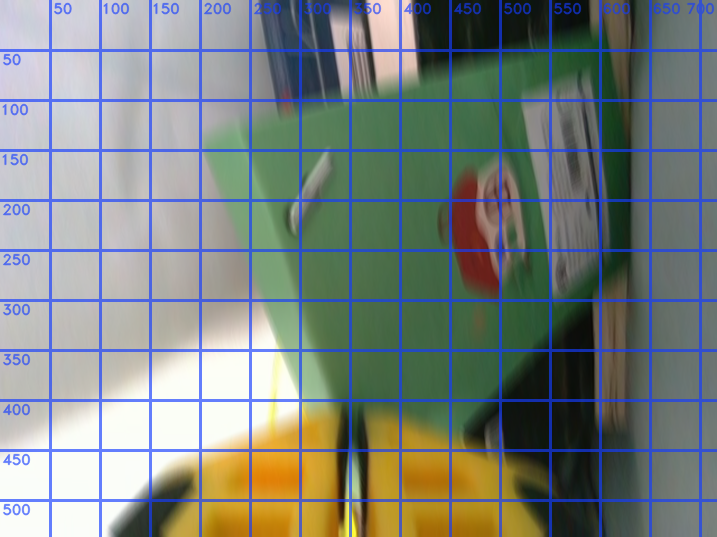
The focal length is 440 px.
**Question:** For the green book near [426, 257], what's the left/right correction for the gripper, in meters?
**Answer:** right 0.018

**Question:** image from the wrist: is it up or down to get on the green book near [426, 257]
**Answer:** up

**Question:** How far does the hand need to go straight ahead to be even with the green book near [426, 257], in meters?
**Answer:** 0.031

